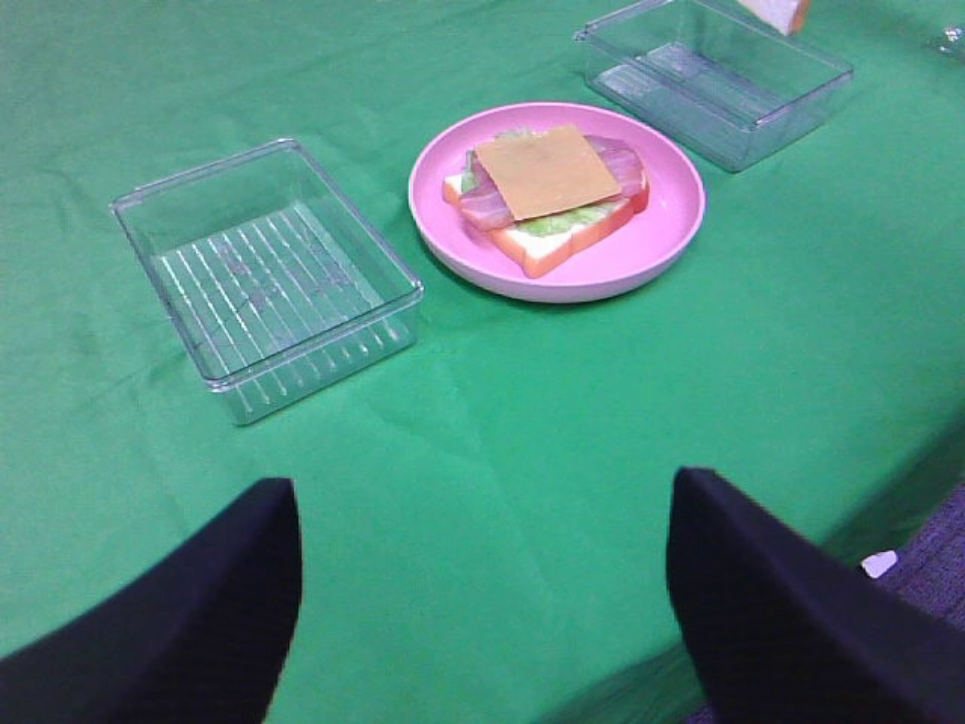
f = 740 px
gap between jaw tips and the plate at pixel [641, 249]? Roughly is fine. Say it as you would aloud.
Four hundred thirty-one millimetres.

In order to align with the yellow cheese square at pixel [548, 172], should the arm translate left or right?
Right.

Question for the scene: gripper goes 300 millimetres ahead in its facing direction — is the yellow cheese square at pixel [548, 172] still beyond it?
Yes.

